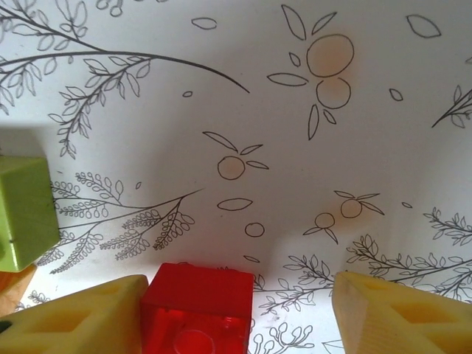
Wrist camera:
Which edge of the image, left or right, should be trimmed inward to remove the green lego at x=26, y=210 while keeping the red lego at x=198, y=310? Left.
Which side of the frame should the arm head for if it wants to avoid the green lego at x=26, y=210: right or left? Right.
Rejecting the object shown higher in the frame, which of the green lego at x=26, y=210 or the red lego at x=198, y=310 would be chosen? The red lego.
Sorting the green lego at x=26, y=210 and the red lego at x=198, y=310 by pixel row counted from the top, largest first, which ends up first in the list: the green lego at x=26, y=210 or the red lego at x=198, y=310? The red lego.
